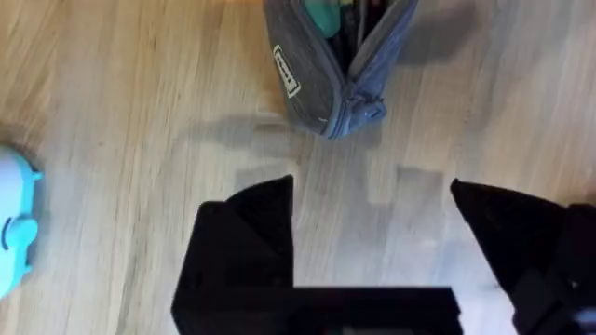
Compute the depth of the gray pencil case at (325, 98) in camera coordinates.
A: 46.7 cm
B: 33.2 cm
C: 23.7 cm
C
